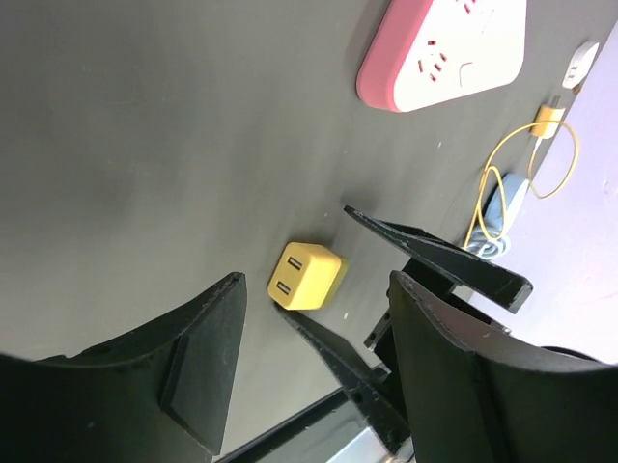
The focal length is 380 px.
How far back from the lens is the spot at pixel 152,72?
13.9 cm
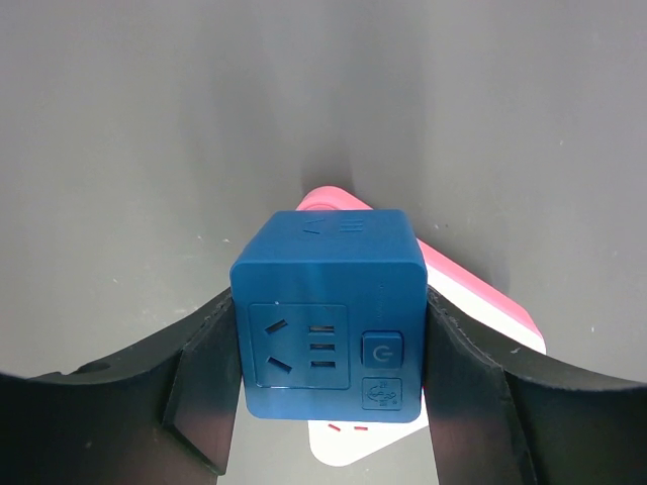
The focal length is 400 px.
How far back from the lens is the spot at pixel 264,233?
13.7 cm
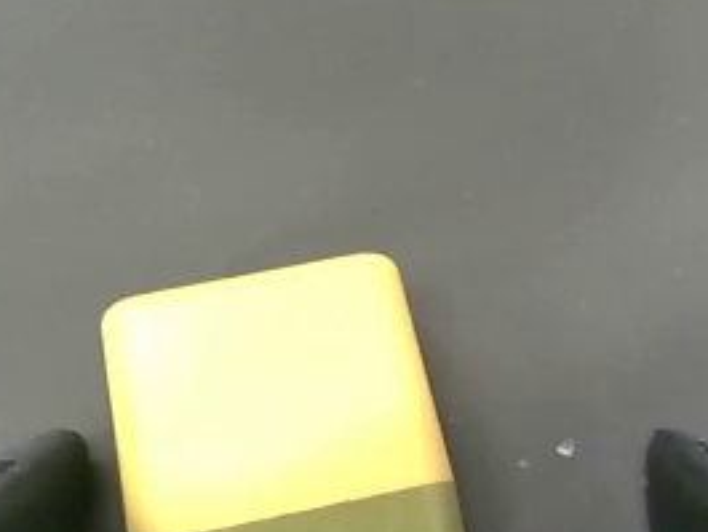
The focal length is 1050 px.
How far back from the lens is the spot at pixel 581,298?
16.4 cm
